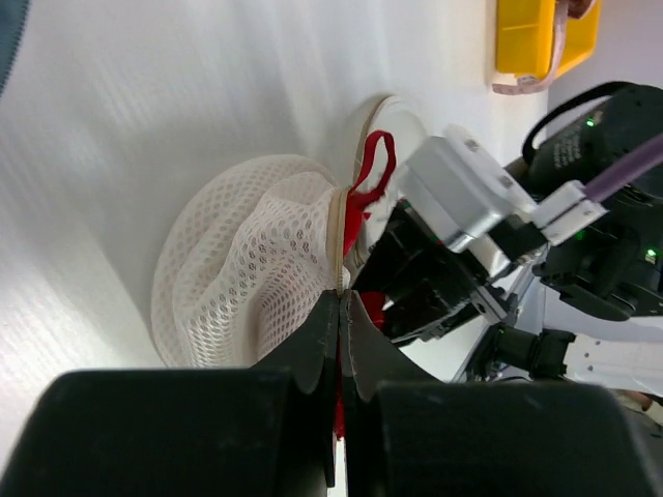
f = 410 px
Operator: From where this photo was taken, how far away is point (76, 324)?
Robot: about 183 millimeters
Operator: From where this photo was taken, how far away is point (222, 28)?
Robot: about 209 millimeters
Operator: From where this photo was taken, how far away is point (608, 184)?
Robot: about 164 millimeters
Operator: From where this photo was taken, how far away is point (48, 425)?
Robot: about 32 millimeters
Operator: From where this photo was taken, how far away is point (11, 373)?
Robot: about 168 millimeters
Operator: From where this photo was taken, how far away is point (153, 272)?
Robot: about 207 millimeters
